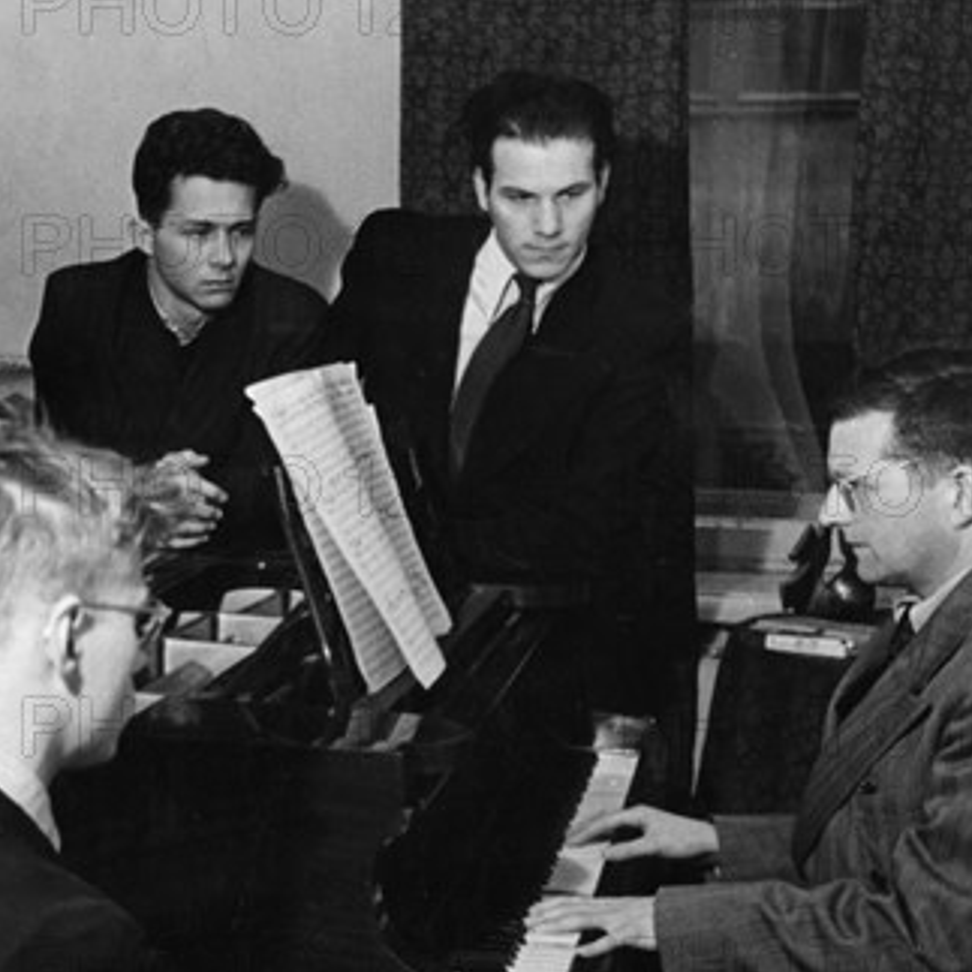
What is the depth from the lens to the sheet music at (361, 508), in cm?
256.8
